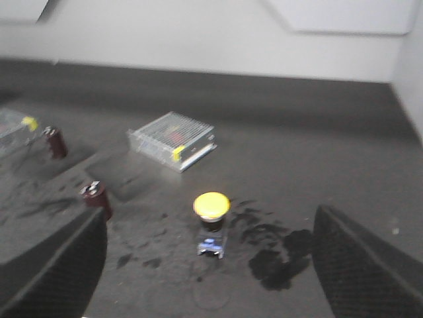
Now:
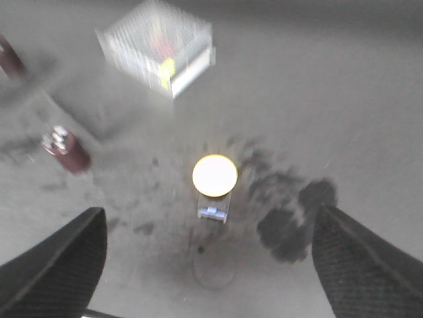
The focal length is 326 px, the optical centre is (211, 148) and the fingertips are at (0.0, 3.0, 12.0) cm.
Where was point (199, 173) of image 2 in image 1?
[199, 203]
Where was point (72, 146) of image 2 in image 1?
[101, 192]
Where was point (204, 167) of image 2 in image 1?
[204, 199]
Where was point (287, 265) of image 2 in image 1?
[274, 293]
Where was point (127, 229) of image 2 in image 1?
[138, 263]
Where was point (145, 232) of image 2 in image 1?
[153, 265]
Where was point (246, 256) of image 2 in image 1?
[239, 284]
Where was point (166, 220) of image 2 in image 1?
[171, 256]
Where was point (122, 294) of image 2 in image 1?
[129, 312]
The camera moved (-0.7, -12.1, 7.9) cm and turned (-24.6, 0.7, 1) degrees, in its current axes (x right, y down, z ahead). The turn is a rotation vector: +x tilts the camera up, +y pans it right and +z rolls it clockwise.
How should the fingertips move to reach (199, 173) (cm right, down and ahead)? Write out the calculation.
Match in image 1: (199, 203)
Lens distortion: small
With the camera's turn undone = (199, 203) rotated by (24.6, -0.7, -1) degrees = (194, 61)
Parallax in y = 61 - 173 = -112 px
Pixels from centre = 61 - 148 = -87 px
Depth = (focal length * move down - pixels from centre * move ahead) / parallax = (326 * (-12.1) - (-87) * 7.9) / (-112) = (-3944.6 - (-687.3)) / (-112) = -3257.3 / (-112) = 29.1 cm
Right of the camera = (x - centre x) * depth / focal length = (199 - 211) * 29.1 / 326 = -1.1 cm
Down from the camera = (y - centre y) * depth / focal length = (173 - 148) * 29.1 / 326 = 2.2 cm
From the fingertips = (right, down, depth) - fingertips = (-1.1, 2.2, 29.1) - (0.0, 3.0, 12.0) = (-1.1, -0.8, 17.1) cm
Would the fingertips close on that exact spot? no
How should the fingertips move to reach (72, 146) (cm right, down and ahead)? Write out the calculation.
Match in image 1: (101, 192)
Lens distortion: small
With the camera's turn undone = (101, 192) rotated by (24.6, -0.7, -1) degrees = (92, 51)
Parallax in y = 51 - 146 = -95 px
Pixels from centre = 51 - 148 = -97 px
Depth = (focal length * move down - pixels from centre * move ahead) / parallax = (326 * (-12.1) - (-97) * 7.9) / (-95) = (-3944.6 - (-766.3)) / (-95) = -3178.3 / (-95) = 33.5 cm
Right of the camera = (x - centre x) * depth / focal length = (72 - 211) * 33.5 / 326 = -14.3 cm
Down from the camera = (y - centre y) * depth / focal length = (146 - 148) * 33.5 / 326 = -0.2 cm
From the fingertips = (right, down, depth) - fingertips = (-14.3, -0.2, 33.5) - (0.0, 3.0, 12.0) = (-14.3, -3.2, 21.5) cm
Would the fingertips close on that exact spot? no
